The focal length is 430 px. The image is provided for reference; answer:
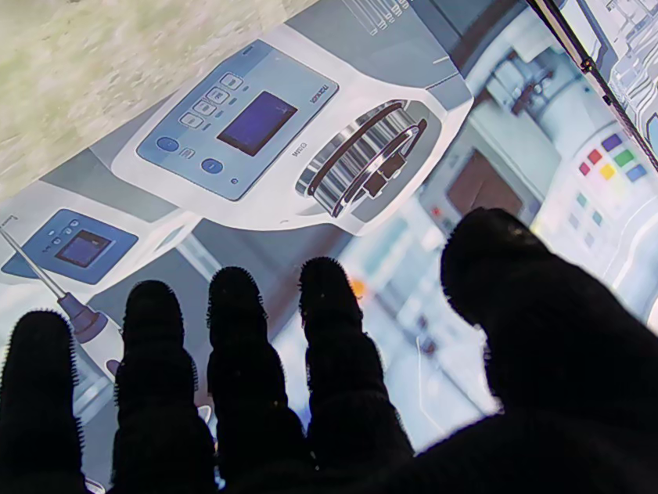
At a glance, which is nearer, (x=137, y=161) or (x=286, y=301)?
(x=137, y=161)

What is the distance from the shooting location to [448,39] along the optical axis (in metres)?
1.004

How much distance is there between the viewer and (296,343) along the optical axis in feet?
2.019

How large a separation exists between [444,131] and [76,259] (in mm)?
727

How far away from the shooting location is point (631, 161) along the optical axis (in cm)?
122.9

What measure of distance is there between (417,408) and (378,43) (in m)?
0.683

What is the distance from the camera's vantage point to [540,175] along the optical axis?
105.0 cm

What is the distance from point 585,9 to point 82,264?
5.405 ft

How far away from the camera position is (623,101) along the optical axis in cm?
148.2

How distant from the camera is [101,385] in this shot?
48.2 centimetres

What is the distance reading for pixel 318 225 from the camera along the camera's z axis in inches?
27.01

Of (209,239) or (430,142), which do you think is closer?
(209,239)

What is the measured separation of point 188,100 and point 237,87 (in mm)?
89

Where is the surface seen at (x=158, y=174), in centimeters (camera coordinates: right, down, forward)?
(-23.9, -10.1, 56.9)

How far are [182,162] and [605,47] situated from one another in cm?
148.2

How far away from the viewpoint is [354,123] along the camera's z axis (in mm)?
784

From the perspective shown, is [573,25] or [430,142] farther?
[573,25]

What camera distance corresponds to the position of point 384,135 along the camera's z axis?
0.815 metres

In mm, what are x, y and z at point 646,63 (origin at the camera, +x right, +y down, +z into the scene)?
(1100, -646, 1667)

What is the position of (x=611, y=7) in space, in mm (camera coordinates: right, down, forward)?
(938, -809, 1577)

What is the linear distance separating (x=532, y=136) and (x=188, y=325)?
0.913 metres

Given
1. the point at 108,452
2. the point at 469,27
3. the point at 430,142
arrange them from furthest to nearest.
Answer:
1. the point at 469,27
2. the point at 430,142
3. the point at 108,452

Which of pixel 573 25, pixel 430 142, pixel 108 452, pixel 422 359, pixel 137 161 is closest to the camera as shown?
pixel 108 452
